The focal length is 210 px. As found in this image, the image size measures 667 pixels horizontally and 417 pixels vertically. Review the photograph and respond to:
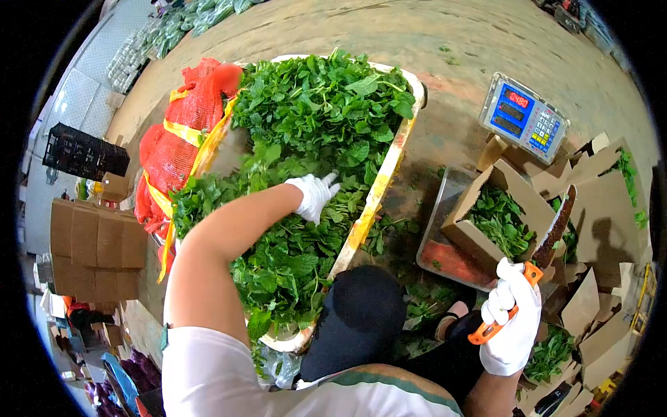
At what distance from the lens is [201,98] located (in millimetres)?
469

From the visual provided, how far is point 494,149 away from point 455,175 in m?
0.166

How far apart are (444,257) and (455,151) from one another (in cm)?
39.0

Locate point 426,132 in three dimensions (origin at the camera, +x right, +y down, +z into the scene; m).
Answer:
(0.317, -0.297, 0.696)

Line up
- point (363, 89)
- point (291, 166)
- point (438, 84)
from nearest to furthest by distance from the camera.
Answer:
point (363, 89), point (291, 166), point (438, 84)

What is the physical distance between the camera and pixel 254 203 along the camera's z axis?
0.308m

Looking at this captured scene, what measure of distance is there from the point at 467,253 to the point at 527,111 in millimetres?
414

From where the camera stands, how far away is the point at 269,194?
332 millimetres

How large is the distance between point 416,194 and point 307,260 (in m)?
0.474

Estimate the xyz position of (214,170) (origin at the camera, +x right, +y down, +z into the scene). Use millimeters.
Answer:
(-354, -121, 513)

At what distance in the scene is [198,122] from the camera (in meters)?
0.490

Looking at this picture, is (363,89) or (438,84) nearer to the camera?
(363,89)

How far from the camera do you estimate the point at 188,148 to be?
0.507m

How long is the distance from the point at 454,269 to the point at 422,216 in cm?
20.6

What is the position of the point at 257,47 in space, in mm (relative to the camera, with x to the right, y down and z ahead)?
(-552, -1107, 1018)

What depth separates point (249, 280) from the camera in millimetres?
317

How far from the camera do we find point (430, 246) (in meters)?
0.564

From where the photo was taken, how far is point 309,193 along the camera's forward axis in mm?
395

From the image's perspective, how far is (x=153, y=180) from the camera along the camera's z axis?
500 mm

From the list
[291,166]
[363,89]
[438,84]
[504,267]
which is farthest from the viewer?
[438,84]

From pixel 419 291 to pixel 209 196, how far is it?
66.7cm

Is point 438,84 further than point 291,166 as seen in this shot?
Yes
